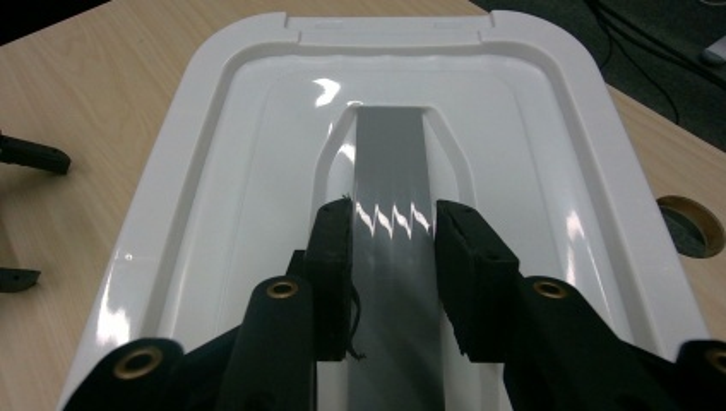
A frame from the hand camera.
Query: How long would a straight line from the spot at pixel (72, 137) to the spot at pixel (35, 339) be (cm)? Just the number.
Result: 17.1
Query: how far away is the spot at pixel (338, 290) from the spot at pixel (411, 220)
In cm, please. Just the number.
Result: 4.4
Query: Which is the closer of the two, the spot at pixel (91, 233) or the spot at pixel (411, 220)?
Result: spot at pixel (411, 220)
Query: How much further from the camera does the spot at pixel (35, 339) appear to be than the spot at pixel (338, 290) (cm)? Just the number.
Result: 16.2
Query: How far off is the spot at pixel (72, 137) from whoever took this picture (cm)? Just the number.
Result: 31.9
